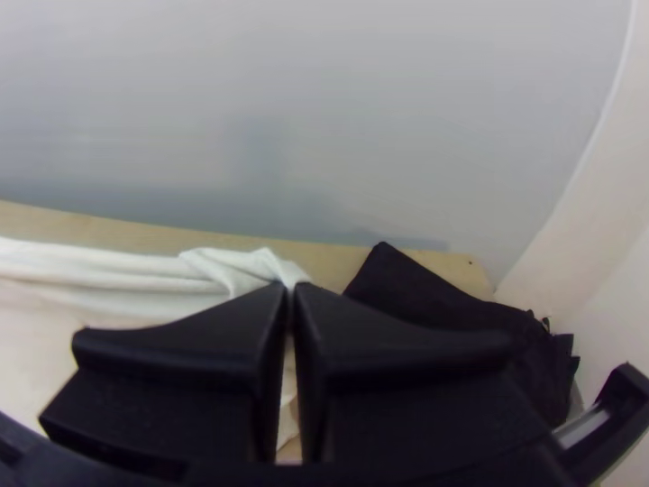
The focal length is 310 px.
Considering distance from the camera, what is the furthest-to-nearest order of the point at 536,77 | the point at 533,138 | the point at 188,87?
the point at 533,138, the point at 536,77, the point at 188,87

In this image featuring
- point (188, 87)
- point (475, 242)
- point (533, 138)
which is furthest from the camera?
point (475, 242)

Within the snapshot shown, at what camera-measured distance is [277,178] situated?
0.403m

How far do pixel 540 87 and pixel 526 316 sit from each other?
0.337 meters

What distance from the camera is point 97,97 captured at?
275 millimetres

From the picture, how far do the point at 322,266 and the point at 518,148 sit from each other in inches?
14.94

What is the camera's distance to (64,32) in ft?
0.661

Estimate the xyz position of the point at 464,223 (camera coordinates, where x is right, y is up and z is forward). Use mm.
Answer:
(260, 31, 533)

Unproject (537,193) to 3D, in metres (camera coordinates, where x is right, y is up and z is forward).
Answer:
(0.435, 0.085, 0.513)

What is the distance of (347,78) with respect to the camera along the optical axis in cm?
32.1

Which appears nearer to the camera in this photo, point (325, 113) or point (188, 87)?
point (188, 87)

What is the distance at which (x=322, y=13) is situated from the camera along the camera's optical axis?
0.262 metres

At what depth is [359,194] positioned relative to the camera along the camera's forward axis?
445mm

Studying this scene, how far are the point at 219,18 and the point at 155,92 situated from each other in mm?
117

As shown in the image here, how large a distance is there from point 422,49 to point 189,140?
0.309 metres

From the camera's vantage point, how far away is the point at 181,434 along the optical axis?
3.1cm

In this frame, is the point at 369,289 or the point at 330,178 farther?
the point at 330,178

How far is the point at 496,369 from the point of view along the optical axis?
0.044 m

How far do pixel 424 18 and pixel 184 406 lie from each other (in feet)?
1.282

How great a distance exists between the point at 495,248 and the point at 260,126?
54.9 cm

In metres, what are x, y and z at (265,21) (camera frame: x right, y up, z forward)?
(-0.057, 0.232, 0.259)

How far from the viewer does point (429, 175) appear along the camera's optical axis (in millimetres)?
441
